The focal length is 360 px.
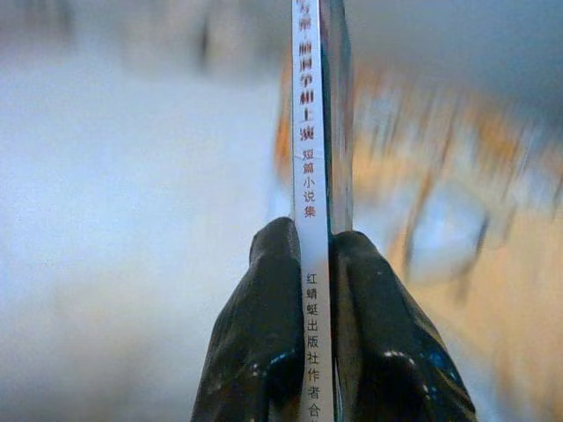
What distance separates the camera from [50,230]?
0.350 metres

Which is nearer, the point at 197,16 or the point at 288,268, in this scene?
the point at 288,268

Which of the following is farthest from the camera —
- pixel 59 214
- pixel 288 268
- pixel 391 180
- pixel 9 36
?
pixel 9 36

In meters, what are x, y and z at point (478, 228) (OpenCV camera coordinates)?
(0.211, 0.017, 0.388)

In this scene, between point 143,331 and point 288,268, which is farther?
point 143,331

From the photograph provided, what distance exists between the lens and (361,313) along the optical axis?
6.4 cm

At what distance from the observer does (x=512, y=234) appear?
1.254 feet

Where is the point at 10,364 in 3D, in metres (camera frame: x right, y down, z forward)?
(-0.214, 0.118, 0.277)

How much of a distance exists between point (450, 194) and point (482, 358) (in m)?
0.189

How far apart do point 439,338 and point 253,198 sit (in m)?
0.387

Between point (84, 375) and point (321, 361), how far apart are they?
0.282 metres

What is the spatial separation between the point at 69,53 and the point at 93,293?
79.1cm

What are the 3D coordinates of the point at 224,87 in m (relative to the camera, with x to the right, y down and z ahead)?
(-0.137, -0.281, 0.803)

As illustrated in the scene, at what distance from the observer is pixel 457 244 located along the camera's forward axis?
1.233 ft

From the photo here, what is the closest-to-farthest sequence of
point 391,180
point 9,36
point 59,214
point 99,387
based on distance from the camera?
point 99,387, point 59,214, point 391,180, point 9,36

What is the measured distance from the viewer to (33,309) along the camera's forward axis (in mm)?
294

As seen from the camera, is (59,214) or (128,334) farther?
(59,214)

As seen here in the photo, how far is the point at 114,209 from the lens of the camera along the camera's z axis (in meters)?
0.389

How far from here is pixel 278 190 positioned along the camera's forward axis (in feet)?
1.525

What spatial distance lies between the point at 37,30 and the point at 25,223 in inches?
31.19

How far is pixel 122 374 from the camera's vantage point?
0.943 ft

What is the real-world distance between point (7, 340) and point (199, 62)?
800mm

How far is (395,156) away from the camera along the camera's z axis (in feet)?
1.558
